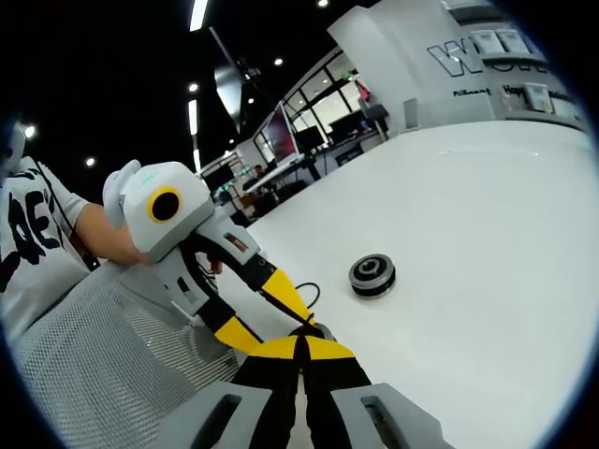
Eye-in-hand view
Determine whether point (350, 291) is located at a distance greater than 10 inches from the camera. No.
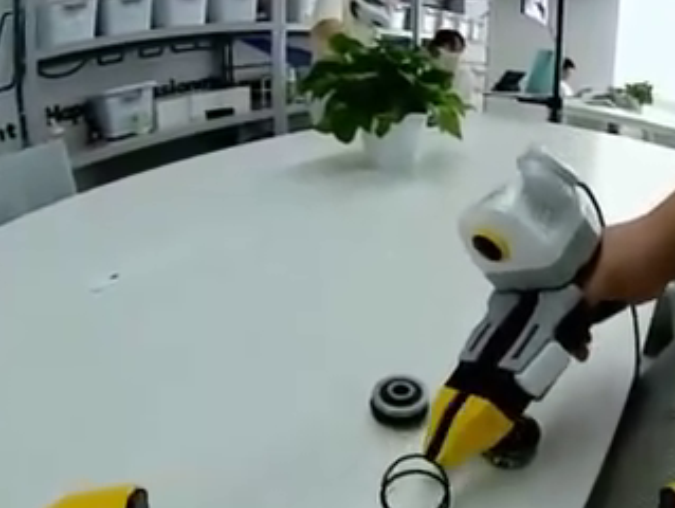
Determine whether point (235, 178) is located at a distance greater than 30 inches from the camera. Yes.
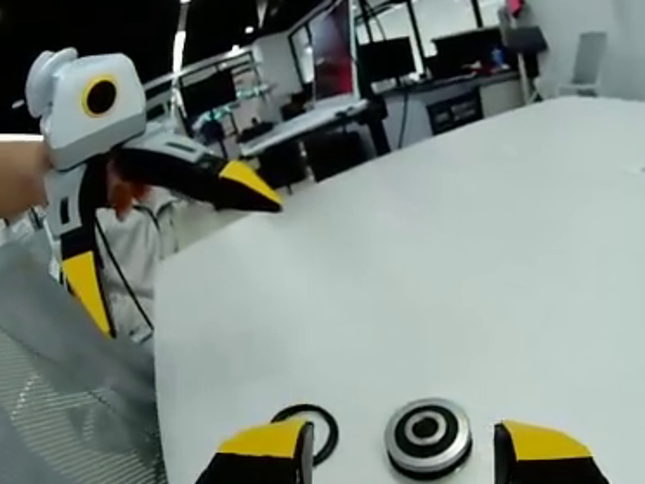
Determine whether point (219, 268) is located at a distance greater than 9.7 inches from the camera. Yes.
